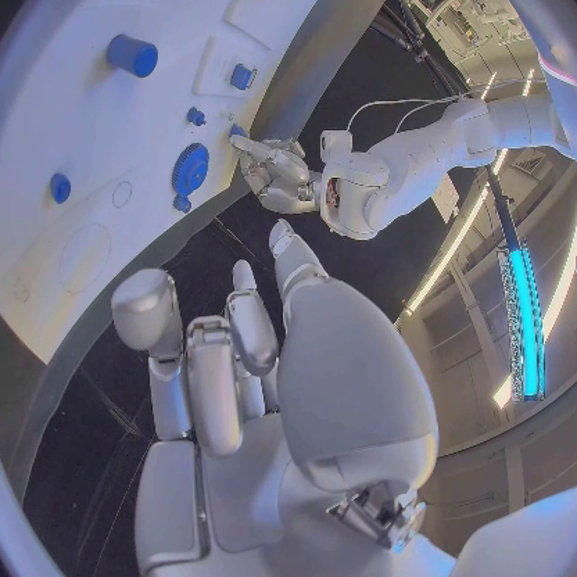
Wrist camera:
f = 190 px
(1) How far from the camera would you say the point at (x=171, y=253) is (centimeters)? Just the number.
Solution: 30.6
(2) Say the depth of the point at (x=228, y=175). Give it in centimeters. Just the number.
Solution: 34.8
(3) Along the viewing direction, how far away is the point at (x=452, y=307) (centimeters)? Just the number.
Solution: 222.2
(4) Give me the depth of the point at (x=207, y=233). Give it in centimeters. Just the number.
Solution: 90.8
